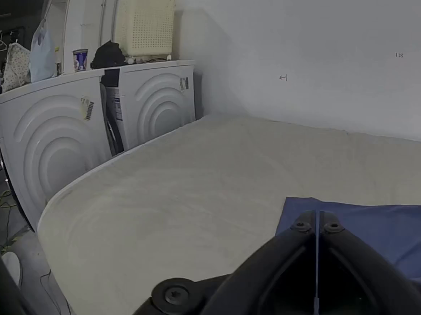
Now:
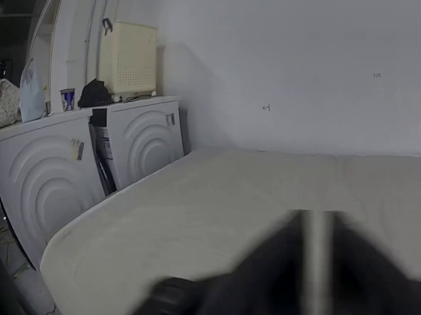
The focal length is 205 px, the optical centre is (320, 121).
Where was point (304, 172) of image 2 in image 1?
[317, 146]
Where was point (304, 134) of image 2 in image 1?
[319, 108]
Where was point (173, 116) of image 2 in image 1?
[187, 80]
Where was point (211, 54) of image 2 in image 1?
[231, 20]
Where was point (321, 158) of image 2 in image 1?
[335, 134]
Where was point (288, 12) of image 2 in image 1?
out of view
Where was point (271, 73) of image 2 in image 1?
[292, 43]
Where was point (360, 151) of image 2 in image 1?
[374, 131]
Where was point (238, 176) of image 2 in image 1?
[250, 144]
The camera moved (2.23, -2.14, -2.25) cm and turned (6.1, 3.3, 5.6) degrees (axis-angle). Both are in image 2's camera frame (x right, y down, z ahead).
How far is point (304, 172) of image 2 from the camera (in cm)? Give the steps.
In image 1: (317, 146)
Lens distortion: small
Corrected for the turn = (317, 146) rotated by (-6.1, -3.3, -5.6) degrees = (309, 169)
Shift in x = 309 − 304 = 5 px, too small to triangulate
Estimated depth ≈ 86.5 cm
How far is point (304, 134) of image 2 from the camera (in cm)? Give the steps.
In image 1: (319, 108)
Lens distortion: small
Corrected for the turn = (319, 108) rotated by (-6.1, -3.3, -5.6) degrees = (307, 131)
Shift in x = 307 − 304 = 3 px, too small to triangulate
Estimated depth ≈ 119.8 cm
